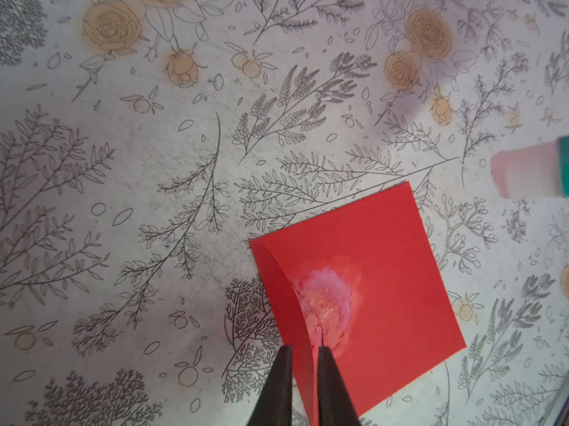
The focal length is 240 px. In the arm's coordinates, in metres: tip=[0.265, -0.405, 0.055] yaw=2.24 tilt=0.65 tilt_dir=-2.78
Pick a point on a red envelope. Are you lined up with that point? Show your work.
Red envelope: at (350, 273)
Spot straight below the gripper: (298, 331)
Offset right in the picture ≈ 0.031 m
Offset up in the picture ≈ 0.026 m
Picture right, in the arm's axes = (cos(yaw), sin(yaw)) = (cos(2.24), sin(2.24)) = (-0.620, 0.784)
Picture up, in the arm's axes = (-sin(yaw), cos(yaw)) = (-0.784, -0.620)
Move = offset right × picture right + offset up × picture up = 0.031 × (-0.620, 0.784) + 0.026 × (-0.784, -0.620) = (-0.040, 0.008) m
Target = tip + move = (0.265, -0.405) + (-0.040, 0.008) = (0.225, -0.397) m
Length of the move = √((-0.040)² + 0.008²) = 0.041 m
Lined up (within 0.02 m)? 0.041 ≥ 0.02, so no
